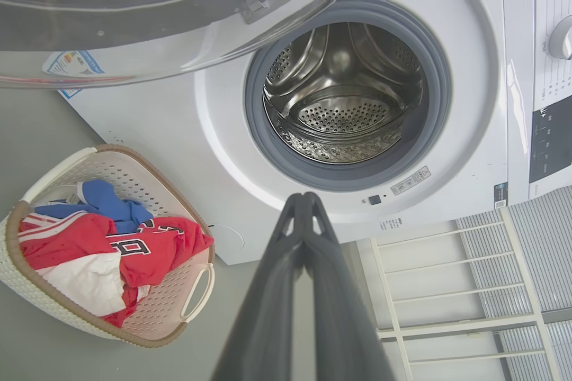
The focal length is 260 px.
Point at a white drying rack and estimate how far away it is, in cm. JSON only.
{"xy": [479, 324], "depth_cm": 167.9}
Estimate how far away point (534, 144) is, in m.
0.440
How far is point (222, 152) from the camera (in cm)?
50.8
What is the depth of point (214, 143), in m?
0.493
